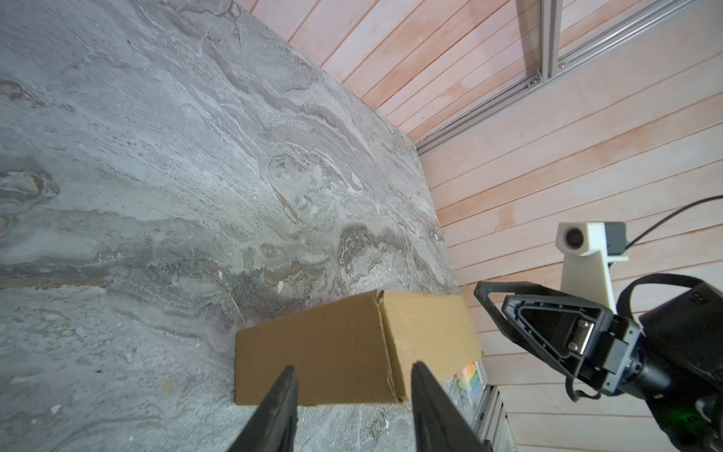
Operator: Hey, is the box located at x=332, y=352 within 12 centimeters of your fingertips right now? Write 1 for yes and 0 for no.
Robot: 1
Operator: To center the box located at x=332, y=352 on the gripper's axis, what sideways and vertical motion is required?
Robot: left 1.2 centimeters; down 3.1 centimeters
